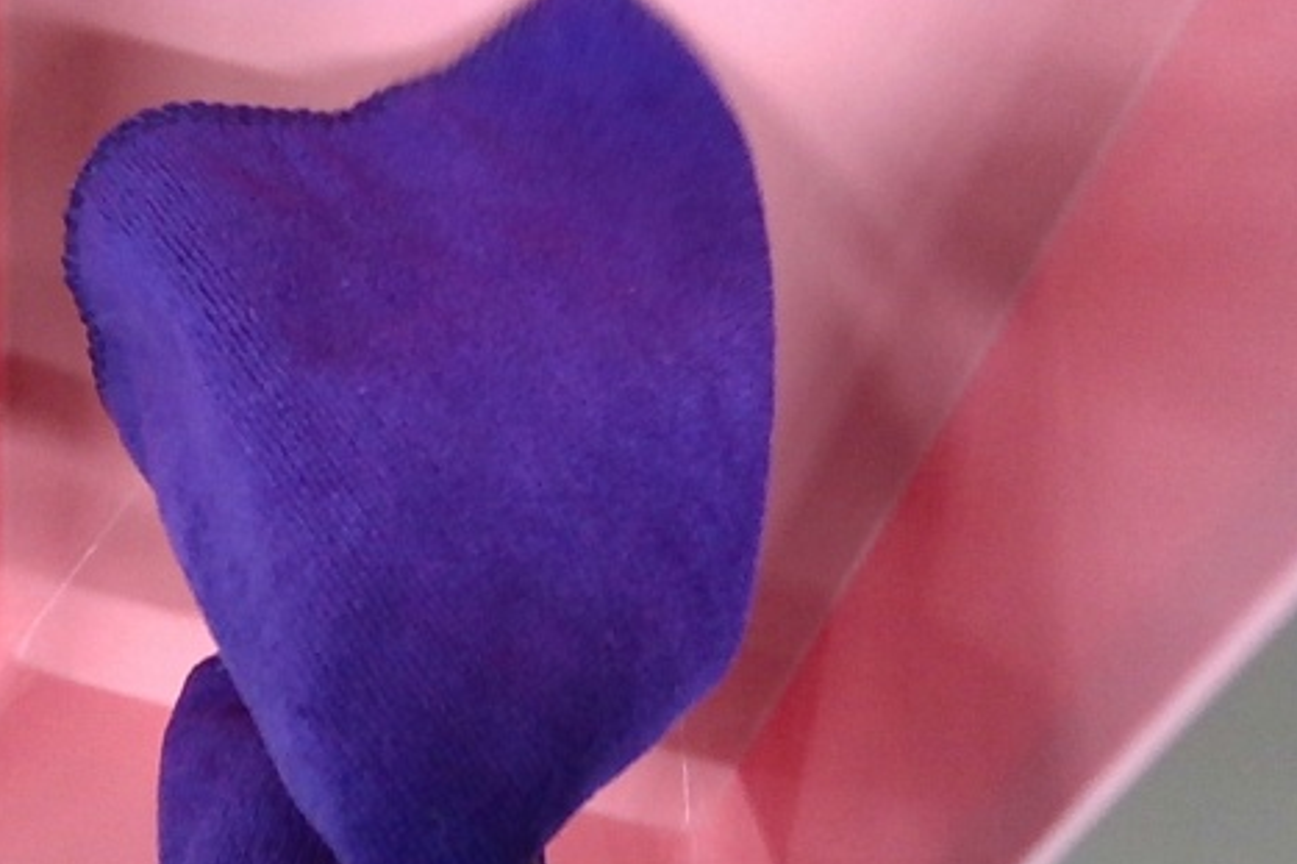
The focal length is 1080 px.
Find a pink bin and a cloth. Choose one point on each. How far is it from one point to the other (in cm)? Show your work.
Pink bin: pixel (1059, 59), depth ≈ 20.4 cm
Cloth: pixel (429, 340), depth ≈ 16.0 cm
Gap across the image ≈ 13.0 cm
Depth gap = 20.4 − 16.0 = 4.4 cm
Distance = √(gap across the image² + depth gap²) = √(13.0² + 4.4²) = 13.7 cm
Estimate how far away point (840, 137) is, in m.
0.215
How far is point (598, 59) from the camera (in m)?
0.196
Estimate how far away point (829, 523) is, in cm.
26.9
